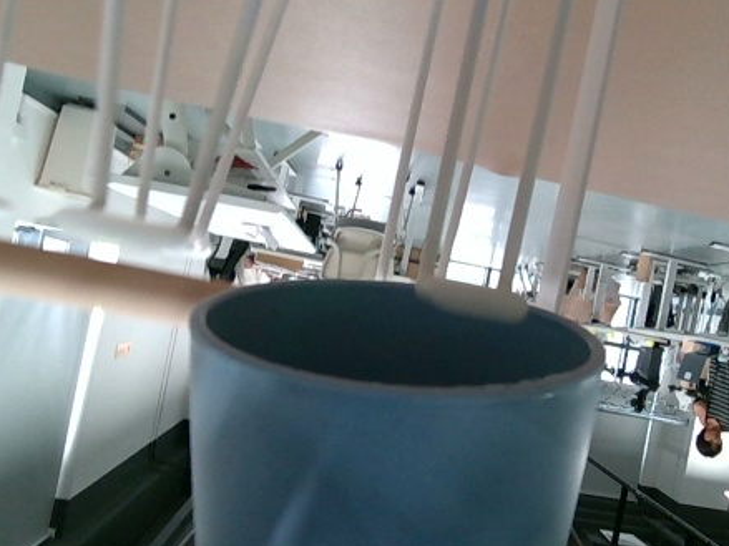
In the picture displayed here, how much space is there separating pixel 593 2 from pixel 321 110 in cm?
31.2

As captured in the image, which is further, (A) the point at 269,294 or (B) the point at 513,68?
(B) the point at 513,68

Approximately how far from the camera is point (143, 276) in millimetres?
164

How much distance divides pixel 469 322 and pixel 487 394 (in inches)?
1.91

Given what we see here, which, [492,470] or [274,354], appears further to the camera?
[274,354]

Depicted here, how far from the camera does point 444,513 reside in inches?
3.60

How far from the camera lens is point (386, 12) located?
0.345 meters

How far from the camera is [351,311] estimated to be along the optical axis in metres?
0.141

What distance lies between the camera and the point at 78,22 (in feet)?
1.550

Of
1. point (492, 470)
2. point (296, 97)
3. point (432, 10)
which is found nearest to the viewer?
point (492, 470)

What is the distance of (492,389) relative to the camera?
0.091 metres

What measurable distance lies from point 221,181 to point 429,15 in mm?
169

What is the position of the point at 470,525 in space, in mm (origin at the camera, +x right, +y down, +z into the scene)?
(16, 38, 93)

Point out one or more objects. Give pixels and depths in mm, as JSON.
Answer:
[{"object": "cup", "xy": [389, 488], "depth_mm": 90}, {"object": "wooden rod", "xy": [40, 271], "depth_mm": 162}]

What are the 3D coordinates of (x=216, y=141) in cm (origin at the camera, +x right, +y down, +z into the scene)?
(-4.9, -4.4, 22.4)

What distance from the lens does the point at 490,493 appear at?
9.3 cm

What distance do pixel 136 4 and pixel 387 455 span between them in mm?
401

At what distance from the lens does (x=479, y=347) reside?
0.450ft
